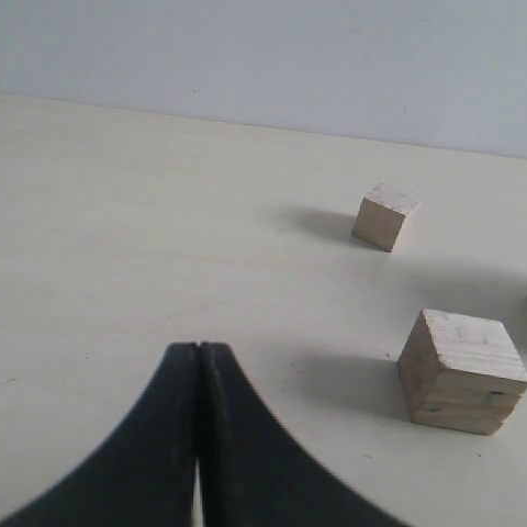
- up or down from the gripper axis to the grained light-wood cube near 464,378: down
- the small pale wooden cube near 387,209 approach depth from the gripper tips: 33.9 centimetres
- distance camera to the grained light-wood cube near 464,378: 30.4 centimetres
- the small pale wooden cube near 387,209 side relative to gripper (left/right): right
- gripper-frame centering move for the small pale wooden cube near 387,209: right: 15.9 centimetres, then down: 6.6 centimetres
